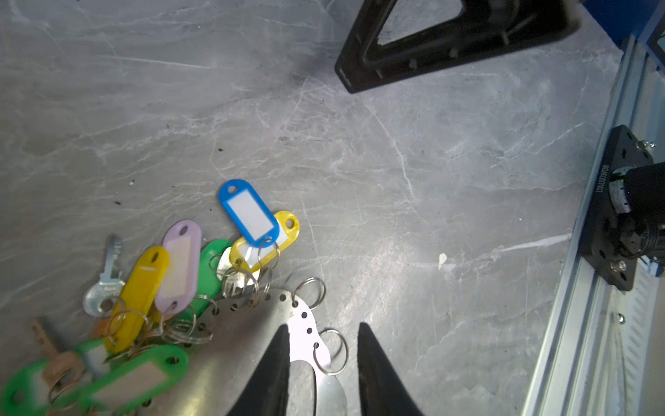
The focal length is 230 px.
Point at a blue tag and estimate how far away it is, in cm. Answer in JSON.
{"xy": [248, 211], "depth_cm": 15.1}
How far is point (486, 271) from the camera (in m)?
0.205
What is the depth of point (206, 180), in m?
0.152
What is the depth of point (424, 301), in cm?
18.2
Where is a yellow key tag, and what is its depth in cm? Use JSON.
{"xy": [139, 291], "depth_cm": 12.2}
